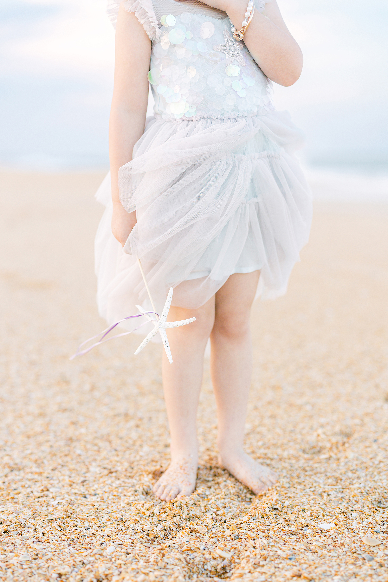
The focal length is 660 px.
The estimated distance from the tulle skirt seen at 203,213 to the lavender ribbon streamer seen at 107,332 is 0.3 metres.
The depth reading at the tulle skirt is 1.3 metres.
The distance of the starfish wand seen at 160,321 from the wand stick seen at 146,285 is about 0.1 metres.
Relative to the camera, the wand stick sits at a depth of 1.4 metres.
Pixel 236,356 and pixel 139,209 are 0.4 metres apart.
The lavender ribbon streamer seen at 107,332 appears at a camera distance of 1.4 metres.
